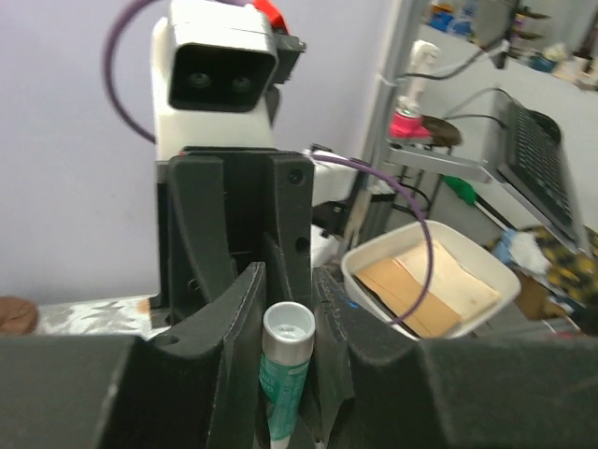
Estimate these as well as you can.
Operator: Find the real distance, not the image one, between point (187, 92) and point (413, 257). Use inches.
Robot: 33.7 in
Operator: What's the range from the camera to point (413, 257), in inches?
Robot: 36.4 in
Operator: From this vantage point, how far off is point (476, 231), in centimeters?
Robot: 255.9 cm
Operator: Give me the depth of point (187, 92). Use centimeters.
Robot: 15.5 cm
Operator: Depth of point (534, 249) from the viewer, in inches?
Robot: 73.5 in
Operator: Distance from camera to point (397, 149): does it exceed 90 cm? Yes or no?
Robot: no
